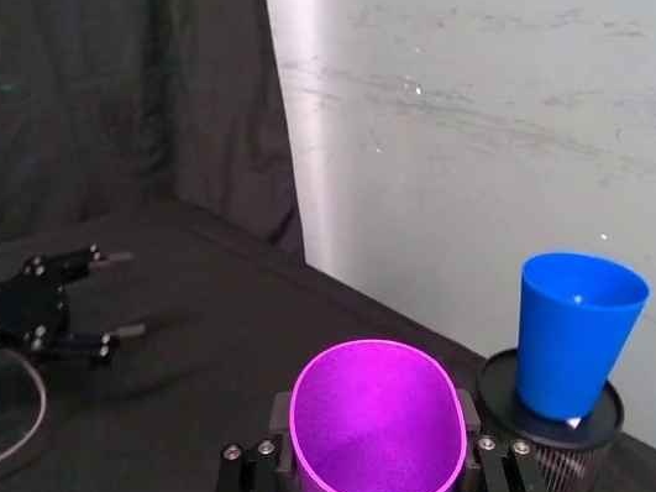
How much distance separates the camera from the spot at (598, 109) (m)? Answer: 0.565
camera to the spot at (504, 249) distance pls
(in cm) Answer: 72.6
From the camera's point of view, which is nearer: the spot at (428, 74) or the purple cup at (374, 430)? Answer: purple cup at (374, 430)
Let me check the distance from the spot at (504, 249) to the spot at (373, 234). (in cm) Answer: 28.6
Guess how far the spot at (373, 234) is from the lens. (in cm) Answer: 95.0
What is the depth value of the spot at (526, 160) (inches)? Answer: 25.7
